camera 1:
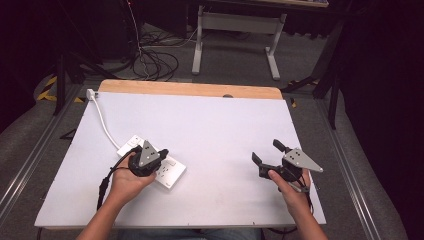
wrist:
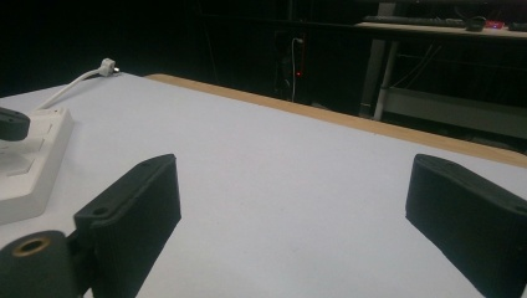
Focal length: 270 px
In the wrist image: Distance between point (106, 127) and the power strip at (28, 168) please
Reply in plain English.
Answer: The power strip at (28, 168) lies at a distance from point (106, 127) of about 0.144 meters.
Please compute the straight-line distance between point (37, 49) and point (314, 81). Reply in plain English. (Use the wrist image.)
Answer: The estimated distance from point (314, 81) to point (37, 49) is 1.864 meters.
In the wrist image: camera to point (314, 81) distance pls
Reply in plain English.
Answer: Looking through the camera, point (314, 81) is about 2.253 meters away.
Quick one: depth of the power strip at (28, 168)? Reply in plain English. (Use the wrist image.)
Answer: In camera coordinates, the power strip at (28, 168) has a depth of 0.254 meters.
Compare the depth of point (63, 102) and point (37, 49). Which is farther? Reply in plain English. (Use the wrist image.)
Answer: Comparing point (37, 49) and point (63, 102), the more distant object is point (37, 49).
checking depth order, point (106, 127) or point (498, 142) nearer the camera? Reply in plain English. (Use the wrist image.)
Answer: Between point (106, 127) and point (498, 142), the one closer to the camera is point (106, 127).
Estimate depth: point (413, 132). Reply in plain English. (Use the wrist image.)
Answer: Seen from the camera, point (413, 132) lies at a depth of 0.441 meters.
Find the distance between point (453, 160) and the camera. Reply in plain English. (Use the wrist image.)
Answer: Looking through the camera, point (453, 160) is about 0.331 meters away.
